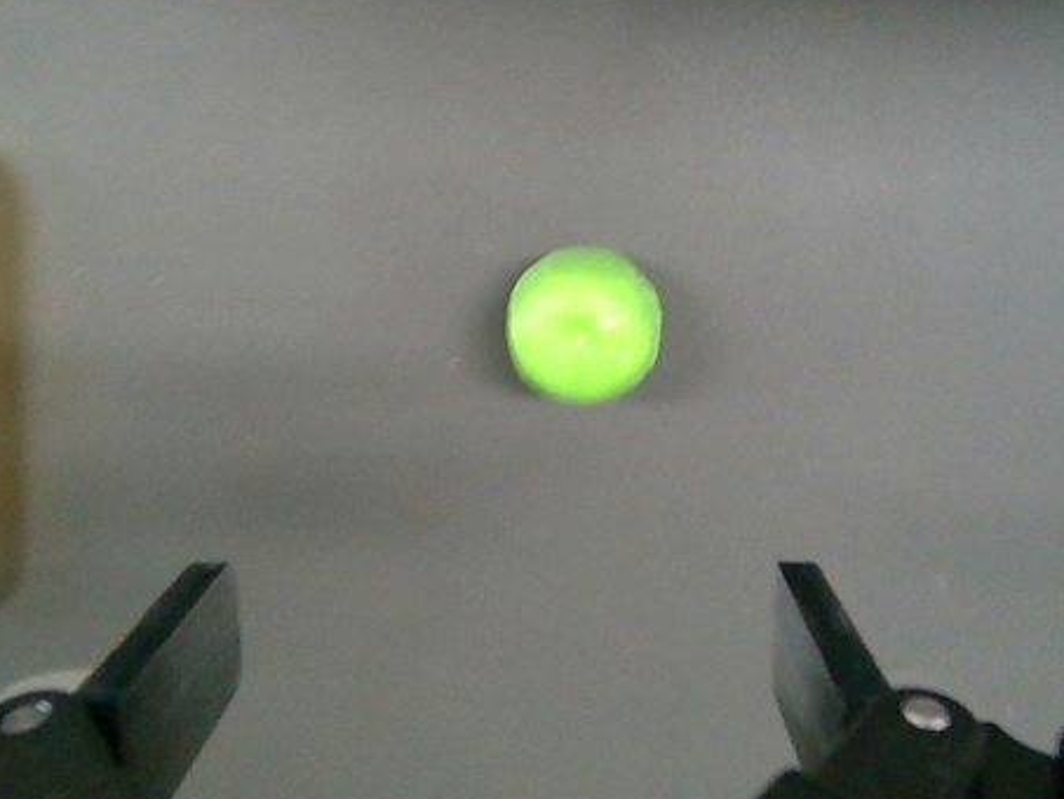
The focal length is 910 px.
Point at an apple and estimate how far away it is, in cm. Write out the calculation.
Position in the image: (583, 320)
Opposite edges: (584, 247), (584, 405)
Apparent size = 405 - 247 = 158 px
True size ~ 7.4 cm
Depth = focal length * true size / apparent size = 910 * 7.4 / 158 = 42.6 cm
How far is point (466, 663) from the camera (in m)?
0.505
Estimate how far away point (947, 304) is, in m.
0.475
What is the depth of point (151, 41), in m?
0.463
